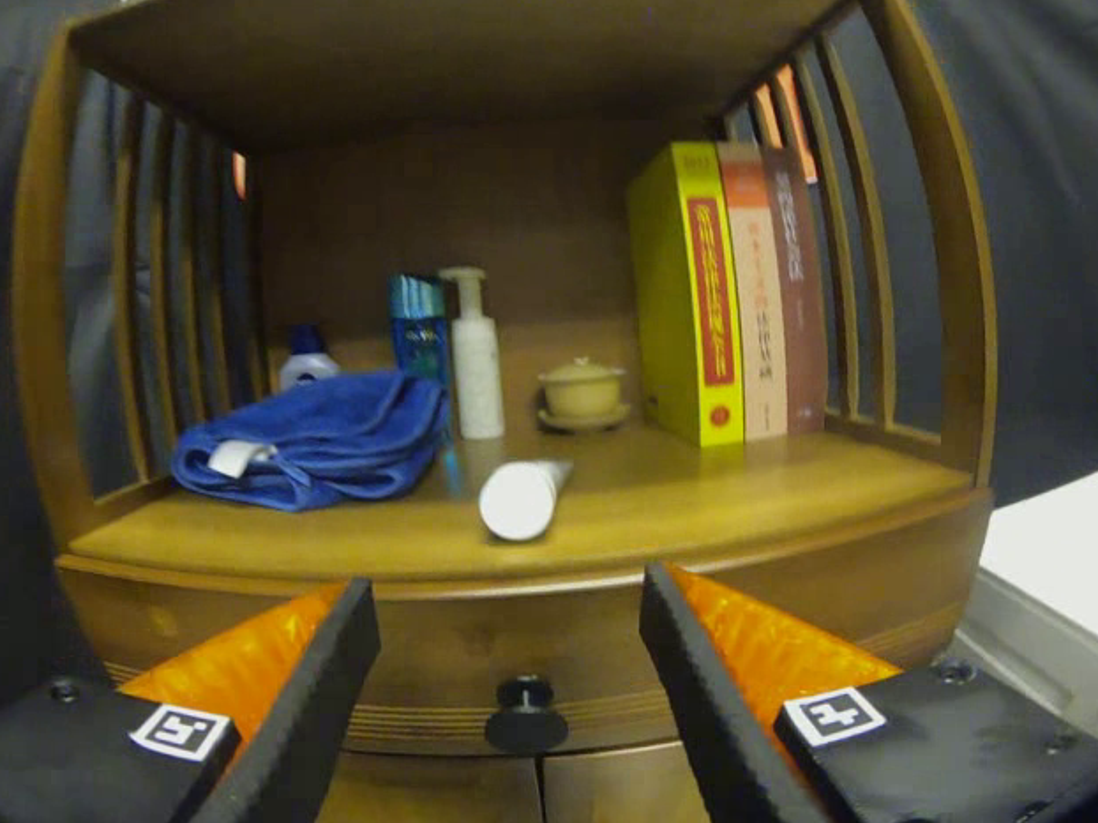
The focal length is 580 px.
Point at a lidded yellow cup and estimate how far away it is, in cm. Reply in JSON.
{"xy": [581, 391], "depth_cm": 53.0}
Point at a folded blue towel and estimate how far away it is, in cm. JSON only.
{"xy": [313, 438], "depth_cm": 36.5}
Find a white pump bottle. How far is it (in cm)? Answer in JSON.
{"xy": [473, 354], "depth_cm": 55.8}
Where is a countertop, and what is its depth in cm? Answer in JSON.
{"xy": [737, 500], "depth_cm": 30.5}
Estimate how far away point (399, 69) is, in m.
0.43
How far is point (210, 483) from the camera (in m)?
0.35
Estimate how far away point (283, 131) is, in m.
0.53
